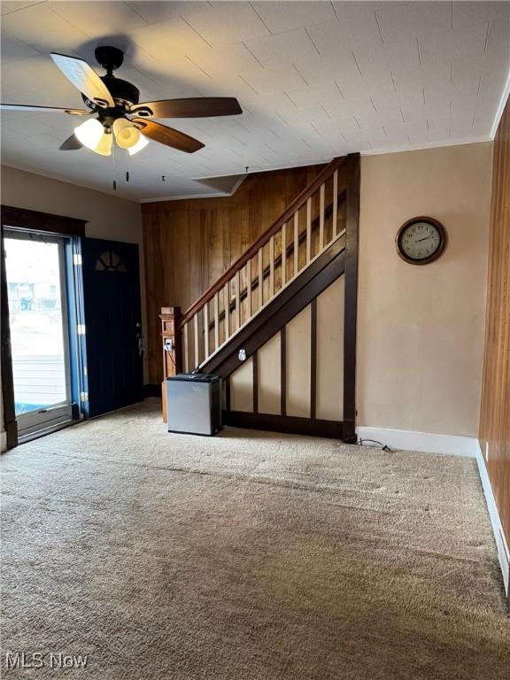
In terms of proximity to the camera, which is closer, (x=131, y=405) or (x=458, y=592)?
(x=458, y=592)

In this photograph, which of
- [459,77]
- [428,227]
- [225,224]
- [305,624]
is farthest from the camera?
[225,224]

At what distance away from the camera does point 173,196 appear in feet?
18.6

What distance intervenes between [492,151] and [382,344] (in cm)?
178

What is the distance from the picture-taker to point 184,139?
262cm

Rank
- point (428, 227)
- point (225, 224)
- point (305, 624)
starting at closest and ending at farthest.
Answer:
point (305, 624) → point (428, 227) → point (225, 224)

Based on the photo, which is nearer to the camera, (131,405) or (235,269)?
(235,269)

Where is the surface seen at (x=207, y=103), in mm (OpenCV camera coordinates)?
(-229, -1143, 2123)

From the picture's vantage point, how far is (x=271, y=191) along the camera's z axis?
520cm

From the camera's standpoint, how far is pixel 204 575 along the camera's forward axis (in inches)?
89.5

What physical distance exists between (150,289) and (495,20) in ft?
15.9

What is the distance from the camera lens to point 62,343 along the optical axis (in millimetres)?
4973

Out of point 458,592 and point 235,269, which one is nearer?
point 458,592

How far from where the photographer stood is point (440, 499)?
306 centimetres

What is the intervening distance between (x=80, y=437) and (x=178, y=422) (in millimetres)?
982

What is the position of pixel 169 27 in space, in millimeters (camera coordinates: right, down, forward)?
(-390, -1423, 2006)

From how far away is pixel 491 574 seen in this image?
227 centimetres

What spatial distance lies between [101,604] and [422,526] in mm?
1887

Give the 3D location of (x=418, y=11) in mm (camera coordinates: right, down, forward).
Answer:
(713, -1432, 1920)

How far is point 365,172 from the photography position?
3.93 metres

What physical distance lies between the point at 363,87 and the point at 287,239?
8.01ft

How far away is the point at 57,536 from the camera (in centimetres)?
265

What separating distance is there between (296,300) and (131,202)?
9.48ft
